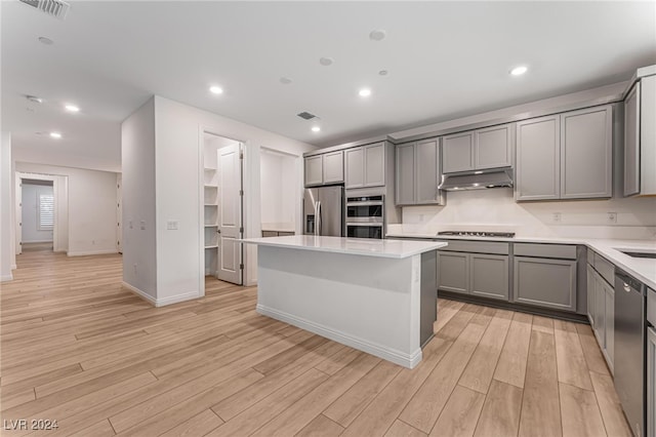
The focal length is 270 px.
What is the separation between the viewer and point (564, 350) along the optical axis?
235 centimetres

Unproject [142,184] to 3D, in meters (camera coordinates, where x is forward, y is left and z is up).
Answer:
(3.77, 2.60, 0.48)

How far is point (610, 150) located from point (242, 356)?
4320 mm

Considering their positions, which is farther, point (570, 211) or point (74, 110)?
point (74, 110)

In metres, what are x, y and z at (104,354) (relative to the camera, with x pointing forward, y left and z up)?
(2.26, 1.89, -1.15)

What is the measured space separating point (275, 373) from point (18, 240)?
1059 cm

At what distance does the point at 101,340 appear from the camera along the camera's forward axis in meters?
2.53

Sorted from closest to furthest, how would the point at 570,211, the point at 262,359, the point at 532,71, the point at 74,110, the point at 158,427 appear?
the point at 158,427 → the point at 262,359 → the point at 532,71 → the point at 570,211 → the point at 74,110

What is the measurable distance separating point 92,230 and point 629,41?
12.0 metres

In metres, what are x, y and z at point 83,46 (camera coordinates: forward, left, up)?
(2.45, 2.23, 1.57)

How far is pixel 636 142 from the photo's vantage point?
257 cm

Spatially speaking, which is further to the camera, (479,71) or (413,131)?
(413,131)

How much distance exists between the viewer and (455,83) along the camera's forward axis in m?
3.13

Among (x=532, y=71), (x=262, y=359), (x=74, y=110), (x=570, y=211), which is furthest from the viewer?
(x=74, y=110)

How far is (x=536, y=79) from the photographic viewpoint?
301cm

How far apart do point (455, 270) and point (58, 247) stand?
11.8 metres

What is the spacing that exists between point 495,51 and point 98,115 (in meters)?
5.40

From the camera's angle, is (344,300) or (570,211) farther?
(570,211)

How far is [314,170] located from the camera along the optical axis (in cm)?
536

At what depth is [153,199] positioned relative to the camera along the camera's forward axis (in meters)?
3.51

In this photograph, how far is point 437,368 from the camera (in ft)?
6.75

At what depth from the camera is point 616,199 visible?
10.2ft

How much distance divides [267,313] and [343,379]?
1498mm
